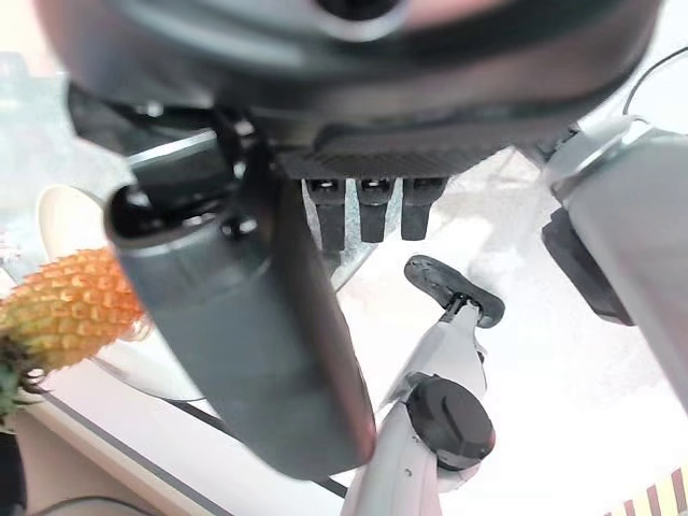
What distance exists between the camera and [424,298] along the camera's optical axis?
2.293 ft

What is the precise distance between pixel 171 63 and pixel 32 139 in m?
0.46

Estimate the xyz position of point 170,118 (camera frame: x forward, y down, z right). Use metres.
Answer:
(0.051, -0.023, -0.027)

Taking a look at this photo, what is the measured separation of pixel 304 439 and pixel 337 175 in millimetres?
64

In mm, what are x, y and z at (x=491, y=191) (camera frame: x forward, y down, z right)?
(579, -133, 262)

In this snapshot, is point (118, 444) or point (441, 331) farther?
point (118, 444)

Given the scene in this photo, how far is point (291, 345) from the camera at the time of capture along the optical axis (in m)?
0.07

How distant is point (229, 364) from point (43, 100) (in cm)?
43.0

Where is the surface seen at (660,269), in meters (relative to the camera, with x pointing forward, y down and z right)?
(0.173, 0.001, 0.168)

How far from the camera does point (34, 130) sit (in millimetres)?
351

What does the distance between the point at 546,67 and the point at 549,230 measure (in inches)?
9.95

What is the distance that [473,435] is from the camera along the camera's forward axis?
1.044 feet

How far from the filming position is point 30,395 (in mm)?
236

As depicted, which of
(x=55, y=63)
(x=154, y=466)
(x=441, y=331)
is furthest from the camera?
(x=154, y=466)

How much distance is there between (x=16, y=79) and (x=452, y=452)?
576 mm

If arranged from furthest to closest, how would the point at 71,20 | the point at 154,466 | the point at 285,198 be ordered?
1. the point at 154,466
2. the point at 285,198
3. the point at 71,20

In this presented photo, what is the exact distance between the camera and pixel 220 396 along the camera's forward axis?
0.232 feet

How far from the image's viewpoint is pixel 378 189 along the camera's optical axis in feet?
0.44

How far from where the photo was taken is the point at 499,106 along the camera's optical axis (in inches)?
2.04

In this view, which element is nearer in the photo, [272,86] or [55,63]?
[272,86]

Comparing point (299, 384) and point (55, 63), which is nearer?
point (299, 384)

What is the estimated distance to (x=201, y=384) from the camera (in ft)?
0.23
